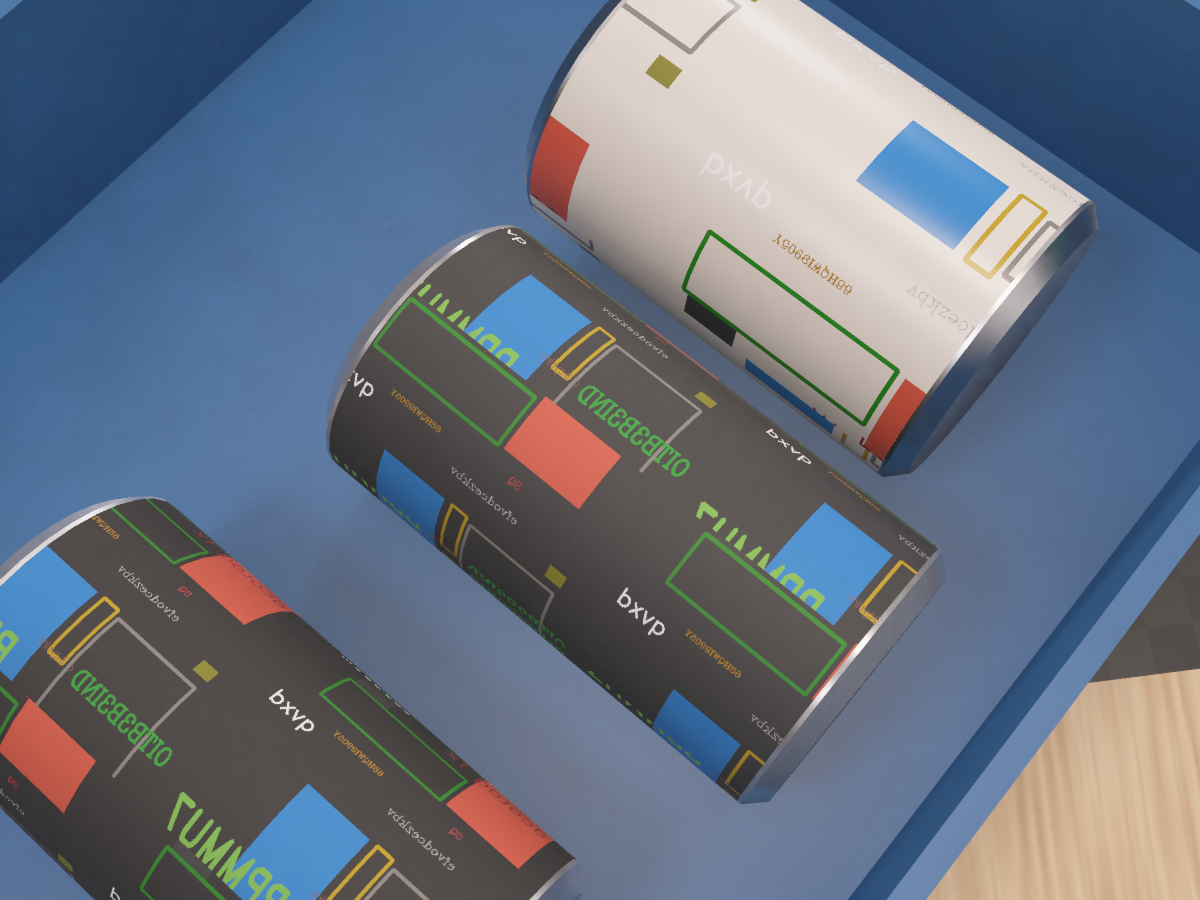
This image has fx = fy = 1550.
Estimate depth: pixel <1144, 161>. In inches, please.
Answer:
14.9
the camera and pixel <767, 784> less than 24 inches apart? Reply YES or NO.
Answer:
YES
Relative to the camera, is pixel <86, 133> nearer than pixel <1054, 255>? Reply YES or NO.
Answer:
NO
